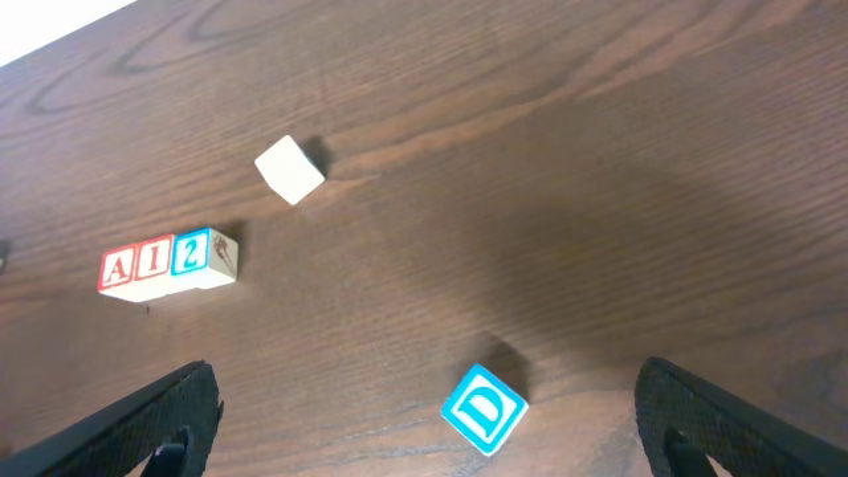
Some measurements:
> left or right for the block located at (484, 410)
Confirmed: right.
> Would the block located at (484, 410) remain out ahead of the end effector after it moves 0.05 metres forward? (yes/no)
Yes.
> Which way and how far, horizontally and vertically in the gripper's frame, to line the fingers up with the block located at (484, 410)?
Go 0.029 metres right and 0.084 metres down.
